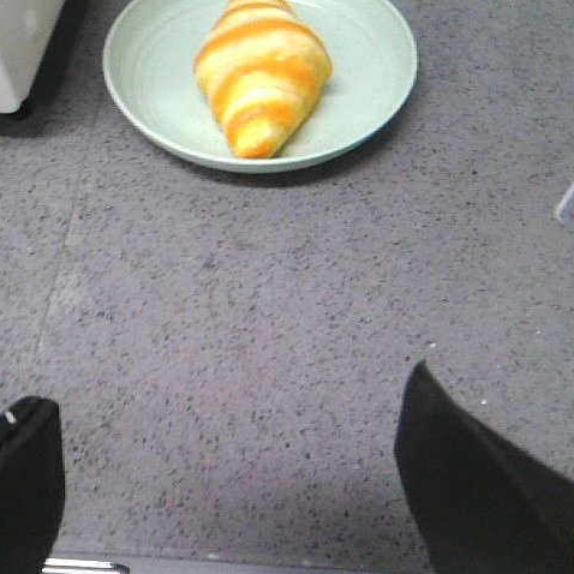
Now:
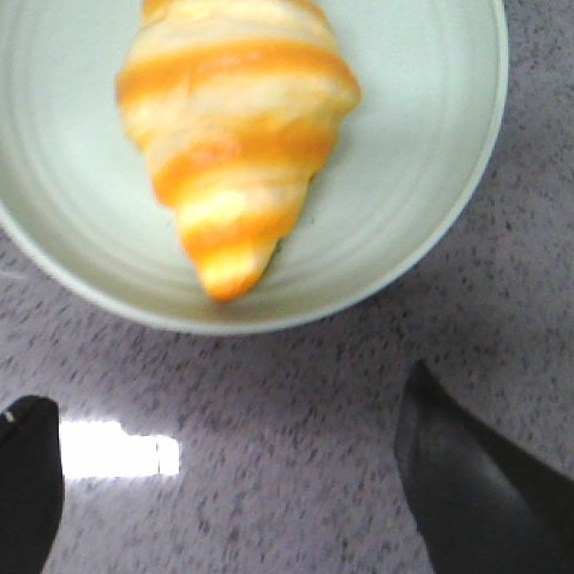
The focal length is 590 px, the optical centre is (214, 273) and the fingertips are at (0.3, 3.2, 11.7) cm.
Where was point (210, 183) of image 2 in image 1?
[245, 86]
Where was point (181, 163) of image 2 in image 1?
[229, 78]
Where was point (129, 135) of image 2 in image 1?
[200, 83]
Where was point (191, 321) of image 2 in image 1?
[230, 160]
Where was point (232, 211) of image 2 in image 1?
[257, 99]
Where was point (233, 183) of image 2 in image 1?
[258, 85]
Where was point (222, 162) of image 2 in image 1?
[253, 74]
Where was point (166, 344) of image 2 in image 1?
[212, 202]
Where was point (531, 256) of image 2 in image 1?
[451, 165]
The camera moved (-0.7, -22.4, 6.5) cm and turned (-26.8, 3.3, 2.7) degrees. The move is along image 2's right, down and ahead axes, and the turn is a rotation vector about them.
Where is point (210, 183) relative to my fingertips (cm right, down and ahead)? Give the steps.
In image 1: (245, 86)
Lens distortion: small
Corrected for the turn = (245, 86) rotated by (26.8, -3.3, -2.7) degrees = (195, -305)
Disparity in y = -305 - 183 = -488 px
Pixels from centre = -305 - 273 = -578 px
Depth = (focal length · move down - pixels from centre · move ahead) / disparity = (590 · (-22.4) - (-578) · 6.5) / (-488) = (-13216 - (-3757)) / (-488) = -9459 / (-488) = 19.4 cm
Right of the camera = (x - centre x) · depth / focal length = (210 - 214) · 19.4 / 590 = -0.1 cm
Down from the camera = (y - centre y) · depth / focal length = (183 - 273) · 19.4 / 590 = -3.0 cm
From the fingertips = (right, down, depth) - fingertips = (-0.1, -3.0, 19.4) - (0.3, 3.2, 11.7) = (-0.4, -6.2, 7.7) cm
Between the fingers? no
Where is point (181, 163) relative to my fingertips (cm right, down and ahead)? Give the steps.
In image 1: (229, 78)
Lens distortion: small
Corrected for the turn = (229, 78) rotated by (26.8, -3.3, -2.7) degrees = (173, -319)
Disparity in y = -319 - 163 = -482 px
Pixels from centre = -319 - 273 = -592 px
Depth = (focal length · move down - pixels from centre · move ahead) / disparity = (590 · (-22.4) - (-592) · 6.5) / (-482) = (-13216 - (-3848)) / (-482) = -9368 / (-482) = 19.4 cm
Right of the camera = (x - centre x) · depth / focal length = (181 - 214) · 19.4 / 590 = -1.1 cm
Down from the camera = (y - centre y) · depth / focal length = (163 - 273) · 19.4 / 590 = -3.6 cm
From the fingertips = (right, down, depth) - fingertips = (-1.1, -3.6, 19.4) - (0.3, 3.2, 11.7) = (-1.4, -6.8, 7.7) cm
Between the fingers? no
